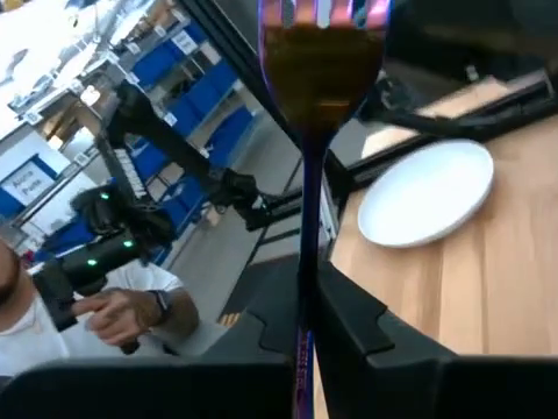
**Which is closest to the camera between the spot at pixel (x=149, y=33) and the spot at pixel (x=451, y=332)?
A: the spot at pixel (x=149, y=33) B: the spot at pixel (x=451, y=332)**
B

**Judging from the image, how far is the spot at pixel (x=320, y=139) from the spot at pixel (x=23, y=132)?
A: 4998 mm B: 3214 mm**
B

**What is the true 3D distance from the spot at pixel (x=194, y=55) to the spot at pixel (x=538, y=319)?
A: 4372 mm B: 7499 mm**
A

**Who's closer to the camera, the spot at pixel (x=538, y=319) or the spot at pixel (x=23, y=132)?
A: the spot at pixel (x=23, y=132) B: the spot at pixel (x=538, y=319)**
B

